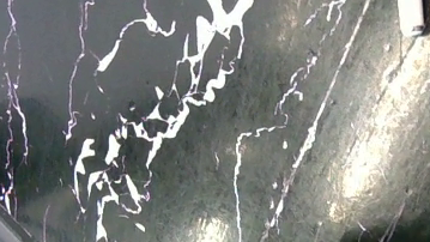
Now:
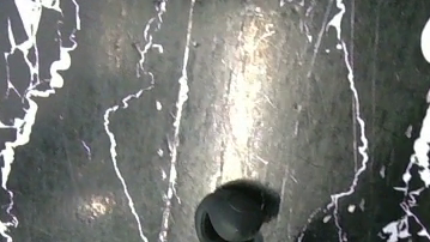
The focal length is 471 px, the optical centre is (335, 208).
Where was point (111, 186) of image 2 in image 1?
[227, 198]
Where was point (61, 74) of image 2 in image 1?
[214, 91]
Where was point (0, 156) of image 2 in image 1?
[151, 141]
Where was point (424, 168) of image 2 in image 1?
out of view
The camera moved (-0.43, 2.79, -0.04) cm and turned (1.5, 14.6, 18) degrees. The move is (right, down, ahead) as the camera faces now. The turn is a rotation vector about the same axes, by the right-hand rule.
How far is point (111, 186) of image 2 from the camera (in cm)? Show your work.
In image 1: (227, 198)
Lens distortion: small
Without the rotation = (227, 198) rotated by (-1.5, -14.6, -18) degrees = (96, 267)
Shift in y = 267 − 186 = 81 px
Pixels from centre = 267 − 208 = 59 px
Depth = (focal length × move down − pixels from centre × move ahead) / shift = (471 × 2.79 − 59 × (-0.04)) / 81 = (1314.09 − (-2.36)) / 81 = 1316.45 / 81 = 16.3 cm
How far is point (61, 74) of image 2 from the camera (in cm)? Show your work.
In image 1: (214, 91)
Lens distortion: small
Without the rotation = (214, 91) rotated by (-1.5, -14.6, -18) degrees = (43, 159)
Shift in y = 159 − 74 = 85 px
Pixels from centre = 159 − 208 = -49 px
Depth = (focal length × move down − pixels from centre × move ahead) / shift = (471 × 2.79 − (-49) × (-0.04)) / 85 = (1314.09 − 1.96) / 85 = 1312.13 / 85 = 15.4 cm
